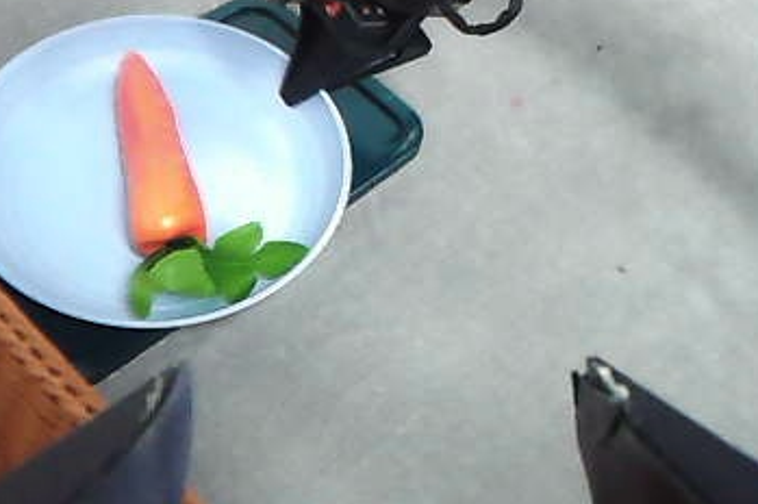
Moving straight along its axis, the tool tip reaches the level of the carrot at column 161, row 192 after 0.367 meters.
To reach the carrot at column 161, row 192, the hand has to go left.
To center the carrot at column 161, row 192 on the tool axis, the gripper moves 0.117 meters to the left and 0.104 meters down.
